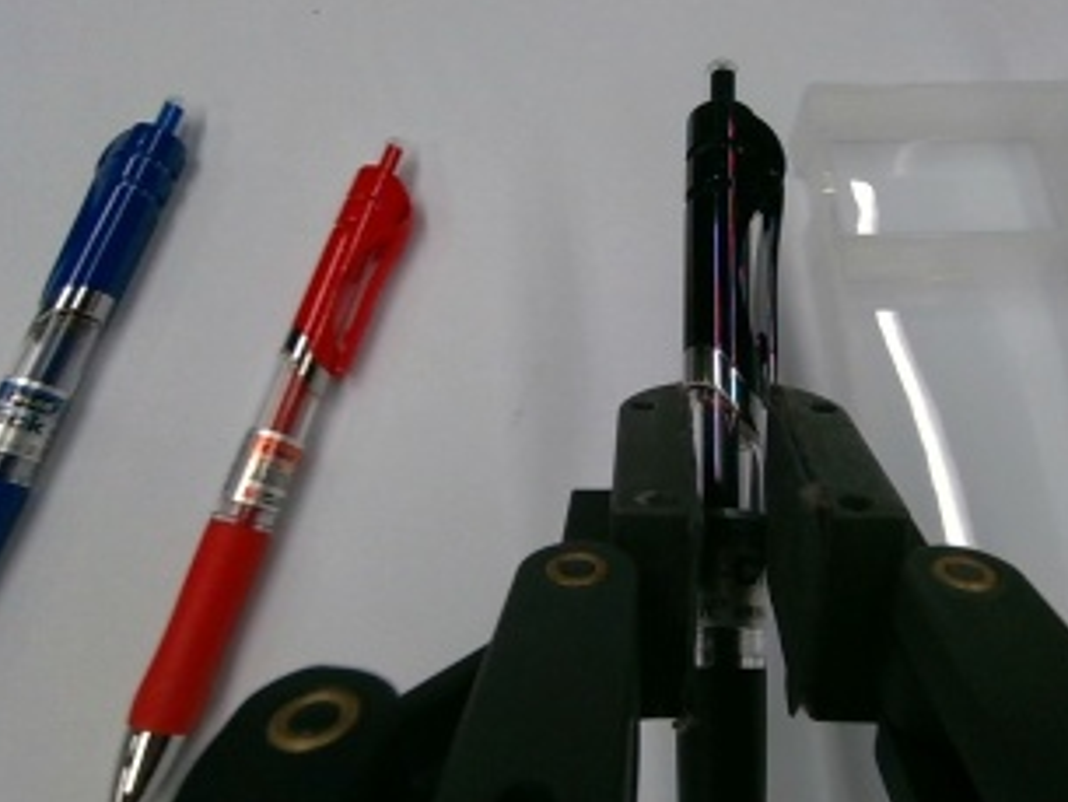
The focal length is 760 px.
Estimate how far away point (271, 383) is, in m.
0.16
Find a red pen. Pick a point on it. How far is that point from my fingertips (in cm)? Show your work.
Where the fingertips would meet: at (710, 436), depth ≈ 11.2 cm
Red pen: at (285, 432), depth ≈ 15.7 cm
Forward = object depth - fingertip depth = 15.7 - 11.2 = 4.5 cm
Right of the fingertips ≈ -8.4 cm
Down from the fingertips ≈ 0.2 cm
Distance = √(forward² + right² + down²) = √(4.5² + (-8.4)² + 0.2²) = 9.5 cm
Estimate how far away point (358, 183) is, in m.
0.18
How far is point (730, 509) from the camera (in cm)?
9.5
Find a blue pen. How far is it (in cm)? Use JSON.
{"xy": [36, 383], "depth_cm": 15.6}
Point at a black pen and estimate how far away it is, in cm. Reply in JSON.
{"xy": [733, 236], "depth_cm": 10.9}
